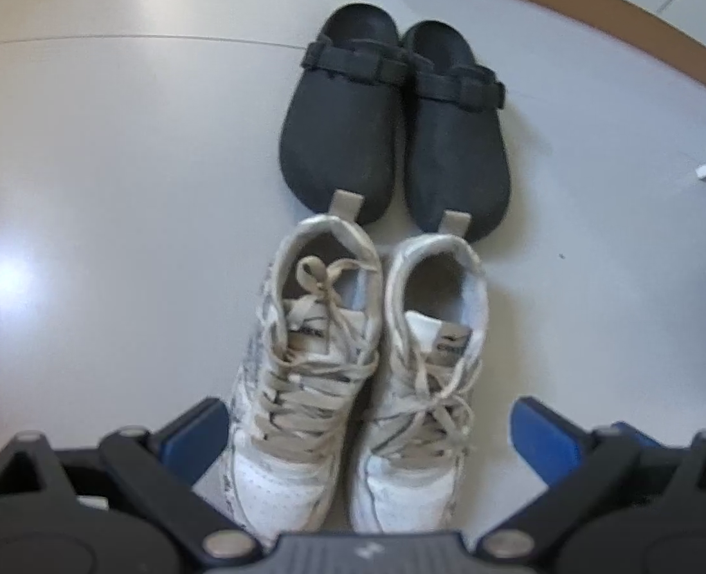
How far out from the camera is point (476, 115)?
0.460 meters

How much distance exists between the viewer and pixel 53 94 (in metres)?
0.464

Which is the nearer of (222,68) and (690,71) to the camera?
(222,68)

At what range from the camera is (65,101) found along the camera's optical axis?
1.525ft

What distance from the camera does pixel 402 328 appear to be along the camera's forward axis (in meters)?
0.358

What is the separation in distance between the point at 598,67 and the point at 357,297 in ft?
1.933

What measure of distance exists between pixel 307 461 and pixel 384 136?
0.306 m

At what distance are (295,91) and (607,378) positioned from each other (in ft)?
1.596

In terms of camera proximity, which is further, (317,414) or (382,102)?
(382,102)

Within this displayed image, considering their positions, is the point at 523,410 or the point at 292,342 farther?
the point at 292,342

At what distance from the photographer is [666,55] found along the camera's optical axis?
67.1cm

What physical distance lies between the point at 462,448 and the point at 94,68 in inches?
23.37

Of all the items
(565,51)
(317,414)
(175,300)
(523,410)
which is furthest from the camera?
(565,51)

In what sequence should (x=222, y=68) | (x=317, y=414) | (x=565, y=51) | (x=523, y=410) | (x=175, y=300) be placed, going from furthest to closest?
(x=565, y=51) > (x=222, y=68) > (x=175, y=300) > (x=317, y=414) > (x=523, y=410)

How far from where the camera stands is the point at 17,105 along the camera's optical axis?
1.482 ft

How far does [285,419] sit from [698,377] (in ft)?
1.865

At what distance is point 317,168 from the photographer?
17.13 inches

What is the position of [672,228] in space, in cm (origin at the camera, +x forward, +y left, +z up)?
(58.4, -47.2, 8.7)

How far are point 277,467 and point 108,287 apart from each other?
24.3 centimetres

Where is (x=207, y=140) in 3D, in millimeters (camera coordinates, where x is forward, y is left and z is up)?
(484, 159, 159)

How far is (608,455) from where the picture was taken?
0.084m

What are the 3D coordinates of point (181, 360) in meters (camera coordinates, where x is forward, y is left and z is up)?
(0.425, 0.163, -0.069)

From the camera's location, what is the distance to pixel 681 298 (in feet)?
1.824
